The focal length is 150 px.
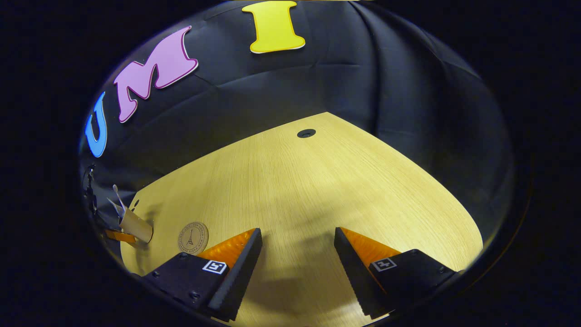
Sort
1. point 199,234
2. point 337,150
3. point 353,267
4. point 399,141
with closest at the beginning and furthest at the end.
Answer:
point 353,267
point 199,234
point 337,150
point 399,141

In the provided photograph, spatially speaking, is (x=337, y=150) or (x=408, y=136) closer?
(x=337, y=150)

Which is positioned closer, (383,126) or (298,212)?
(298,212)

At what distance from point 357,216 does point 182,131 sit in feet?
1.77

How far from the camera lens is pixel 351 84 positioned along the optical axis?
1.336 ft

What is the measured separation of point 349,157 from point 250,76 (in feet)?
1.20

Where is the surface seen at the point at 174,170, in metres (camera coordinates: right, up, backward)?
(-0.502, -0.011, -0.473)

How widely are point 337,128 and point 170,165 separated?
2.093 feet

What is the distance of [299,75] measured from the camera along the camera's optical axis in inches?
14.60

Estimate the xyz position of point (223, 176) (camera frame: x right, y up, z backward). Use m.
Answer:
(-0.168, -0.025, -0.331)

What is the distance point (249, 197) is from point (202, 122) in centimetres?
33.7

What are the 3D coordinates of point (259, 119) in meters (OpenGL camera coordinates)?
(-0.107, 0.181, -0.454)

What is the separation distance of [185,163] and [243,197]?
408 mm

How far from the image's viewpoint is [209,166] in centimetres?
39.9

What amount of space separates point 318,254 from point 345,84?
54.5 cm

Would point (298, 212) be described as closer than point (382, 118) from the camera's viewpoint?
Yes

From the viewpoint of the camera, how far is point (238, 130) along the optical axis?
45.8cm

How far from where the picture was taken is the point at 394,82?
0.997 ft

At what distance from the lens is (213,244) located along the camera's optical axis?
7.05 inches

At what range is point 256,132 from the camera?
0.49 m

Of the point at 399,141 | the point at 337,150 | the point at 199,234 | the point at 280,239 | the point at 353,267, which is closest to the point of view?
the point at 353,267

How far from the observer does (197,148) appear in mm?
447

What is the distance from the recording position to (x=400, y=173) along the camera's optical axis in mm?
198
